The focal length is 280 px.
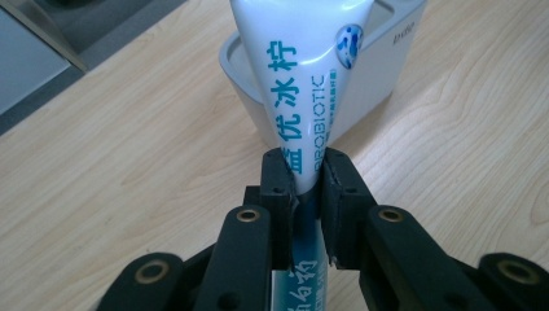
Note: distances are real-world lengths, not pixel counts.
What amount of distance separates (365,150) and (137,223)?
23.4cm

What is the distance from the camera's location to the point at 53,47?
1167mm

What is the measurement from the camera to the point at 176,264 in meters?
0.059

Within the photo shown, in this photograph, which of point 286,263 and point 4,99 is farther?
point 4,99

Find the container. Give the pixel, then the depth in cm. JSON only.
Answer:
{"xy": [382, 70], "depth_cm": 21.9}

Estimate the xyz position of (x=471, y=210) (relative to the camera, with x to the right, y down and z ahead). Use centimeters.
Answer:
(16.2, 4.5, 23.0)

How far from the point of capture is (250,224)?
2.68 inches

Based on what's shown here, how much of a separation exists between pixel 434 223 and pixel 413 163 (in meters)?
0.054

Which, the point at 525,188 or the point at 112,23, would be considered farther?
the point at 112,23

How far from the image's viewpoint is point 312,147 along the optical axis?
3.31 inches

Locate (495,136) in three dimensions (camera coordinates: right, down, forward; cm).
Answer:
(19.9, -1.7, 25.1)

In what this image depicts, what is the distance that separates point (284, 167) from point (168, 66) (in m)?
0.323

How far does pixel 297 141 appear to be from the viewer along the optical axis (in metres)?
0.084

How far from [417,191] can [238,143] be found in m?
0.175

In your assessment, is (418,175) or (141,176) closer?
(418,175)

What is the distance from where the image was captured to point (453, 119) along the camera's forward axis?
263 mm

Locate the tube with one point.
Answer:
[304,84]

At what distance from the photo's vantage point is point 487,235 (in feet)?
0.725

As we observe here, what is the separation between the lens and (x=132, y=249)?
0.269m
